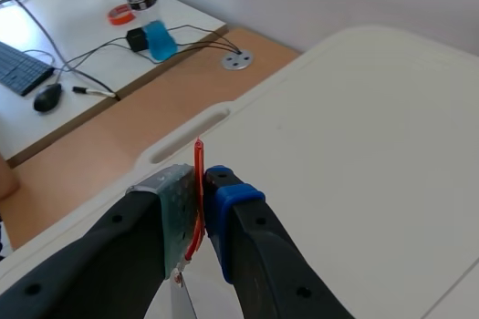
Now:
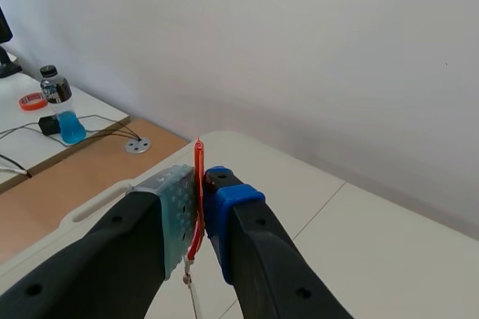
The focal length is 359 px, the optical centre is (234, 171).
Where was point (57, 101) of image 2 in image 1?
[142, 7]
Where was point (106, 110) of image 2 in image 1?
[199, 19]
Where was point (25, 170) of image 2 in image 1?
[113, 93]
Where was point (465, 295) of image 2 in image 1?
out of view
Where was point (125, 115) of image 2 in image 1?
[222, 23]
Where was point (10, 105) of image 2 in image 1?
[99, 20]
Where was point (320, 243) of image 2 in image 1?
out of view
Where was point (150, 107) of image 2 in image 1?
[252, 9]
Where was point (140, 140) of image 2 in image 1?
[240, 54]
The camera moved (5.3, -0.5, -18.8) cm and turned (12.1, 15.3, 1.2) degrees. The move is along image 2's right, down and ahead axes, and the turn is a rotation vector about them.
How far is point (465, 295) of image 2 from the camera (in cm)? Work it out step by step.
Same point in image 1: out of view, so can't triangulate
Estimated depth: about 40.8 cm
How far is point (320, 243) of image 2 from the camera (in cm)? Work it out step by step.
Same point in image 1: out of view, so can't triangulate
Estimated depth: about 47.5 cm
